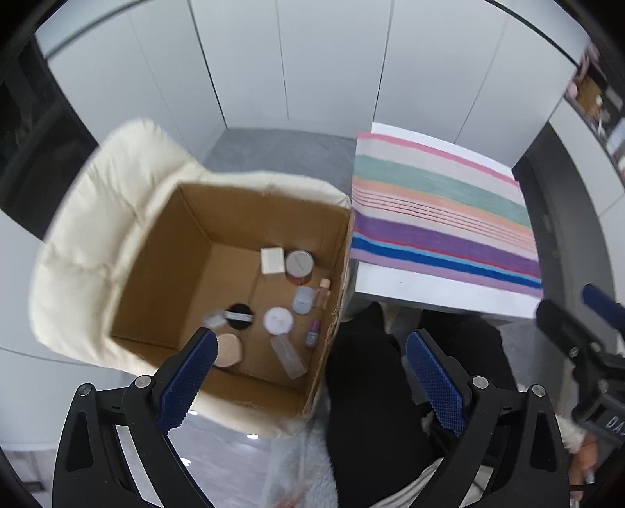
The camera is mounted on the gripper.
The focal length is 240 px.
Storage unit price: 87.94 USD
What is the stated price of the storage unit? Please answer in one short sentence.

The stated price of the storage unit is 87.94 USD.

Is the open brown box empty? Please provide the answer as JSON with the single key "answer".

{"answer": "no"}

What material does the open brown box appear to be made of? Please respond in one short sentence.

The open brown box appears to be made of cardboard.

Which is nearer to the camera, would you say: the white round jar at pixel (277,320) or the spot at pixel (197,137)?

white round jar at pixel (277,320)

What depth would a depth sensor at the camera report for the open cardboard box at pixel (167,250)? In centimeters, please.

36.5

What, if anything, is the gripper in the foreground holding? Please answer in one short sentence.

The gripper is not holding anything.

